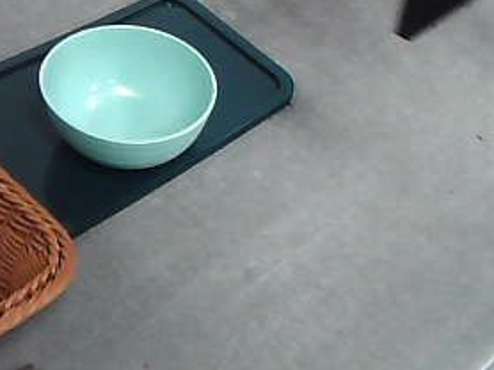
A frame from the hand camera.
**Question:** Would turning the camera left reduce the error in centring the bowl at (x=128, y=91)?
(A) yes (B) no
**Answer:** A

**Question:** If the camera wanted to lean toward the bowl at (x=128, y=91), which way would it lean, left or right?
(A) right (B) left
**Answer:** B

